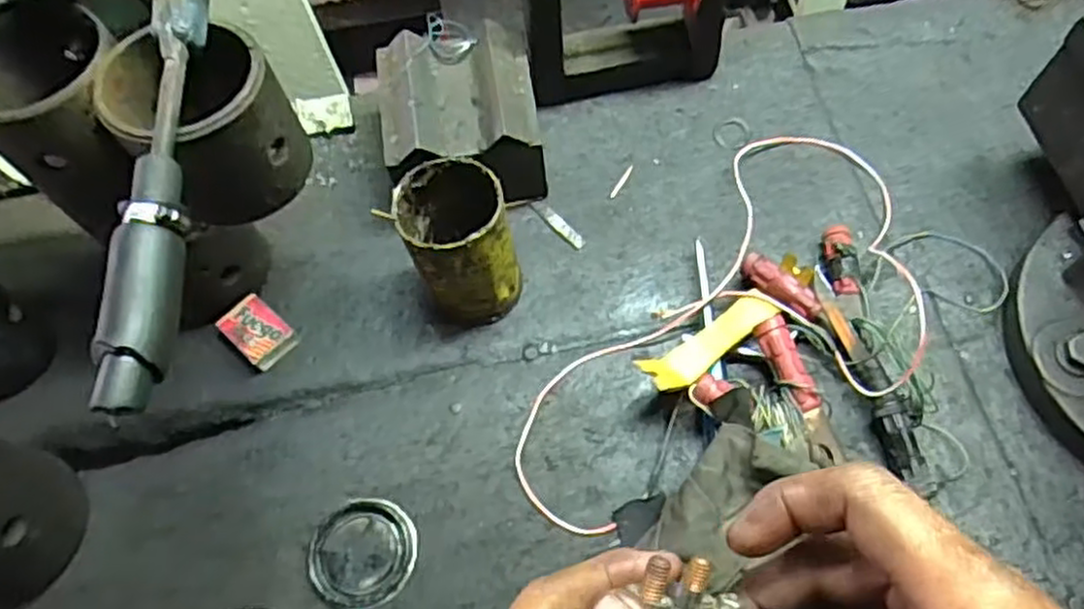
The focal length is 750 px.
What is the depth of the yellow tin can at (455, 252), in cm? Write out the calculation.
Edge pixels: (430, 160), (492, 322)
Physical size ≈ 12.8 cm
Apparent size = √((492 − 430)² + (322 − 160)²) = 173 px
Depth = focal length × physical size ÷ apparent size = 750 × 12.8 ÷ 173 = 55.5 cm
